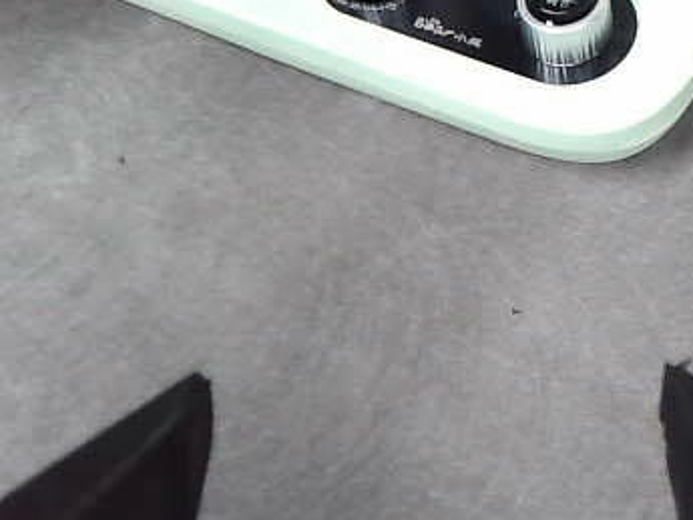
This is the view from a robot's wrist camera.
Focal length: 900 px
Is the spot at (288, 272) located more distant from the camera compared to the spot at (91, 502)? -> Yep.
From the camera's point of view, how much farther is the spot at (625, 312) than the spot at (145, 476)? (Unit: cm) Round it. Just the number. -> 23
From where the camera is, is the spot at (45, 73) the more distant one compared to the spot at (448, 358)? -> Yep.
Depth reading at the spot at (193, 320)? (Unit: cm) Round it. Just the number. -> 39
If you stretched a string from the spot at (288, 272) straight to the spot at (625, 312), how long would it be? (Unit: cm) Round it. Just the number. -> 14
